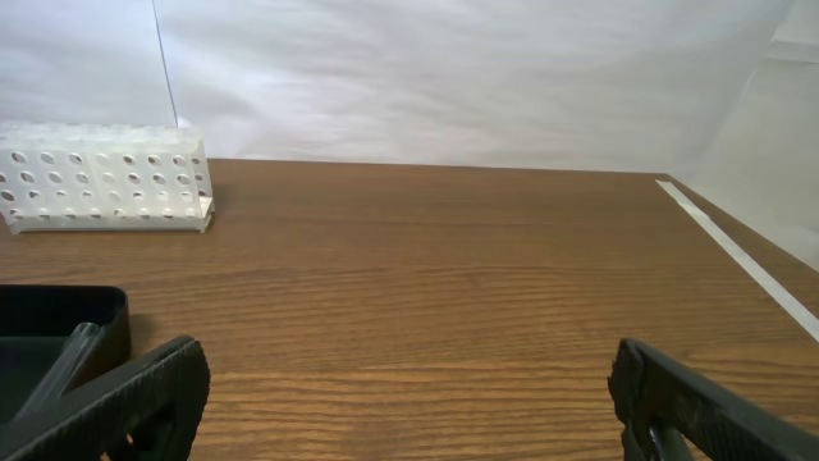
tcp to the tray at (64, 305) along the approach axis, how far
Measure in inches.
6 in.
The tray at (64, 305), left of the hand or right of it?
Left.
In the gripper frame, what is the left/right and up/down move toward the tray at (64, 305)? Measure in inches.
Left: 10 in, then down: 4 in.
